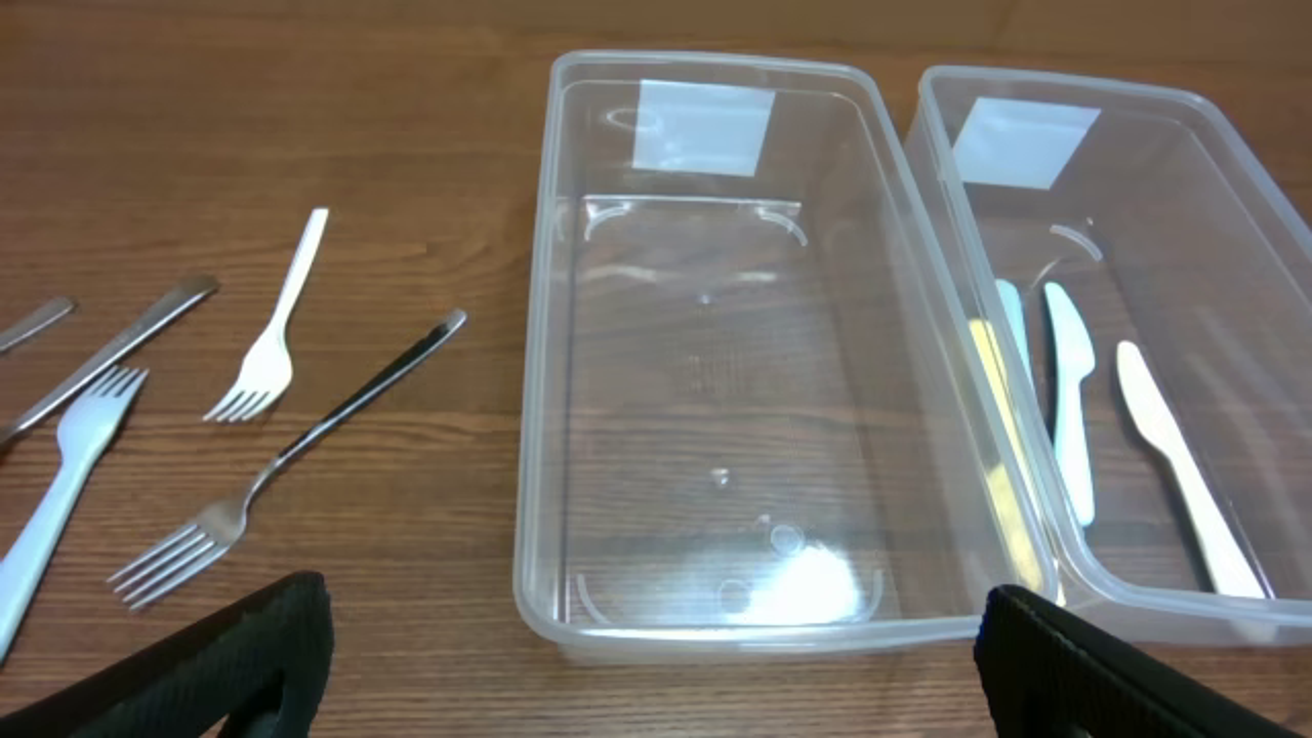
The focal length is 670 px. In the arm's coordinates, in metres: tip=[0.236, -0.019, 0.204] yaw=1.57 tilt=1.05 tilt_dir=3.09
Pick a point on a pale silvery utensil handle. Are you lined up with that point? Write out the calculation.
Pale silvery utensil handle: pixel (33, 542)
Going straight down, the gripper lands: below the image
Offset right in the image ≈ -0.255 m
Offset up in the image ≈ 0.072 m
Image right, in the arm's axes = (cos(yaw), sin(yaw)) = (cos(1.57), sin(1.57)) = (0.001, 1.000)
Image up, in the arm's axes = (-sin(yaw), cos(yaw)) = (-1.000, 0.001)
Move = offset right × image right + offset up × image up = -0.255 × (0.001, 1.000) + 0.072 × (-1.000, 0.001) = (-0.072, -0.255) m
New position = tip + move = (0.236, -0.019) + (-0.072, -0.255) = (0.164, -0.274) m
Length of the move = √((-0.072)² + (-0.255)²) = 0.265 m
Lined up (within 0.02 m)? 0.265 ≥ 0.02, so no
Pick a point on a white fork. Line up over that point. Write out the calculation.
White fork: pixel (261, 382)
Going straight down, the gripper lands: below the image
Offset right in the image ≈ -0.189 m
Offset up in the image ≈ 0.162 m
Image right, in the arm's axes = (cos(yaw), sin(yaw)) = (cos(1.57), sin(1.57)) = (0.001, 1.000)
Image up, in the arm's axes = (-sin(yaw), cos(yaw)) = (-1.000, 0.001)
Move = offset right × image right + offset up × image up = -0.189 × (0.001, 1.000) + 0.162 × (-1.000, 0.001) = (-0.162, -0.189) m
New position = tip + move = (0.236, -0.019) + (-0.162, -0.189) = (0.074, -0.208) m
Length of the move = √((-0.162)² + (-0.189)²) = 0.249 m
Lined up before moving (within 0.02 m)? 0.249 ≥ 0.02, so no
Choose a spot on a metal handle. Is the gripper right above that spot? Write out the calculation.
Metal handle: pixel (56, 308)
Going straight down, the gripper lands: below the image
Offset right in the image ≈ -0.313 m
Offset up in the image ≈ 0.203 m
Image right, in the arm's axes = (cos(yaw), sin(yaw)) = (cos(1.57), sin(1.57)) = (0.001, 1.000)
Image up, in the arm's axes = (-sin(yaw), cos(yaw)) = (-1.000, 0.001)
Move = offset right × image right + offset up × image up = -0.313 × (0.001, 1.000) + 0.203 × (-1.000, 0.001) = (-0.203, -0.313) m
New position = tip + move = (0.236, -0.019) + (-0.203, -0.313) = (0.033, -0.332) m
Length of the move = √((-0.203)² + (-0.313)²) = 0.373 m
Lined up (within 0.02 m)? 0.373 ≥ 0.02, so no
